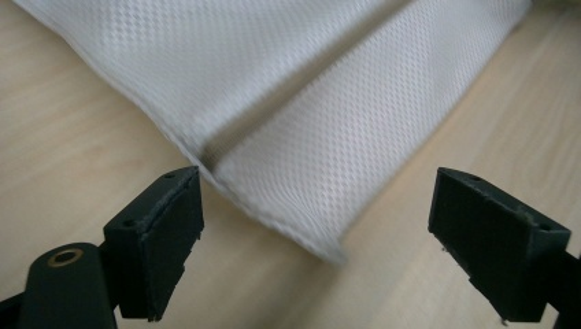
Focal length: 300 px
Which is at a greater distance from the camera, point x=124, y=96 or point x=417, y=281?

Point x=124, y=96.

whether point x=255, y=288 is farther from the viewer than point x=19, y=17
Yes or no?

No.

If I'm looking through this camera, how far away is point x=326, y=163? A rough figure will do.

Around 16 centimeters.

Point x=354, y=303 — depth? A rough figure will do.

Around 13 centimeters.

camera to point x=350, y=133 distance pls
A rough figure will do.

Around 17 centimeters.

